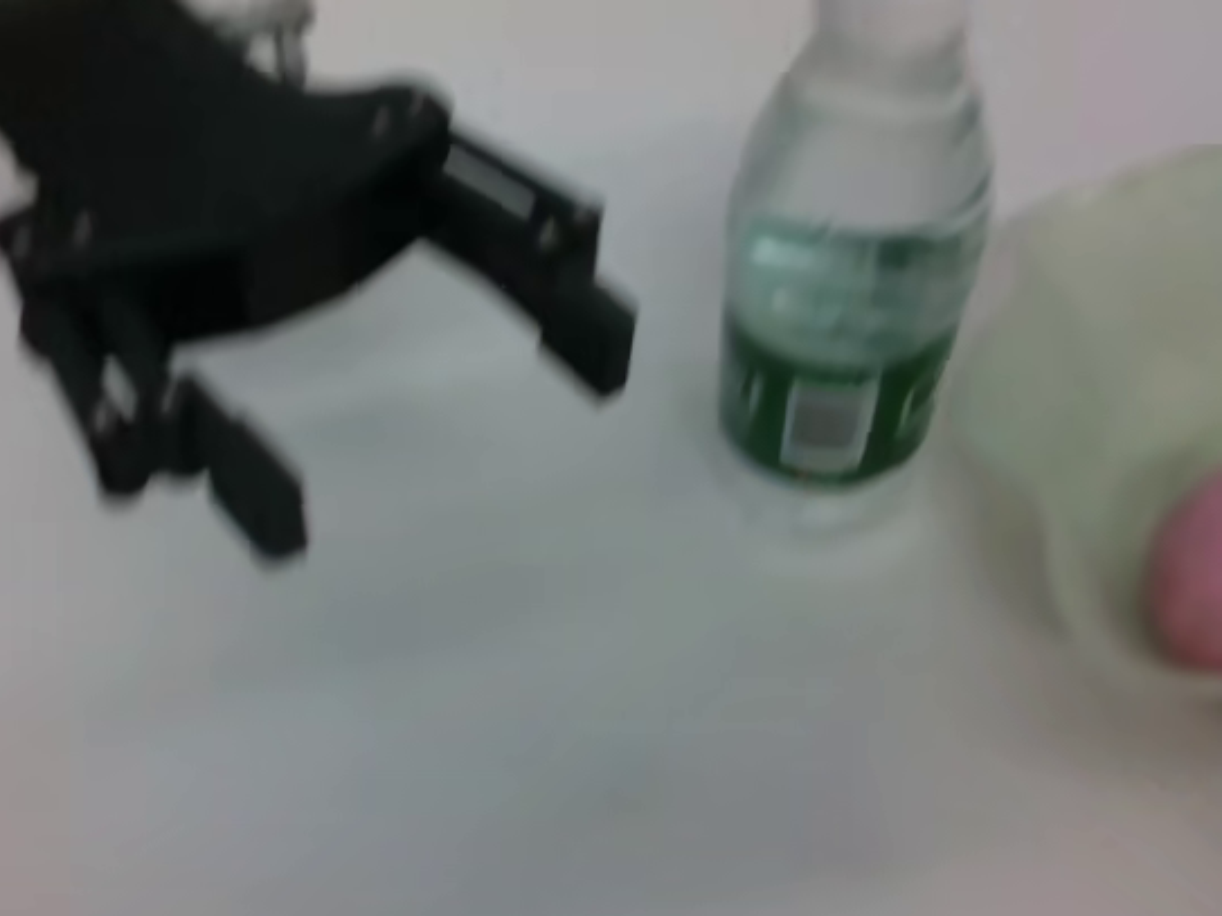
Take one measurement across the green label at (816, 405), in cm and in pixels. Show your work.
True size ≈ 5.3 cm
Opposite edges: (722, 403), (931, 409)
Size in pixels = √((931 − 722)² + (409 − 403)²) = 209 px
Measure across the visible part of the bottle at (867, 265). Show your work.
True size ≈ 5.7 cm
Opposite edges: (730, 259), (975, 271)
Size in pixels = √((975 − 730)² + (271 − 259)²) = 245 px
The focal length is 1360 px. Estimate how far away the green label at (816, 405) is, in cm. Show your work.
Distance from the camera = focal length × true size / size in pixels = 1360 × 5.3 / 209 = 34.5 cm
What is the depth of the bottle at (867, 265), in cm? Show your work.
Distance from the camera = focal length × true size / size in pixels = 1360 × 5.7 / 245 = 31.6 cm
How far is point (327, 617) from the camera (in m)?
0.394
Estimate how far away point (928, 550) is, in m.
0.390
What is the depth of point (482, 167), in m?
0.263
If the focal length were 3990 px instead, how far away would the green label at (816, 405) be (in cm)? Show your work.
Distance from the camera = focal length × true size / size in pixels = 3990 × 5.3 / 209 = 101.2 cm
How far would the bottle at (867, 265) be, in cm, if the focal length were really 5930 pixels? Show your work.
Distance from the camera = focal length × true size / size in pixels = 5930 × 5.7 / 245 = 138.0 cm
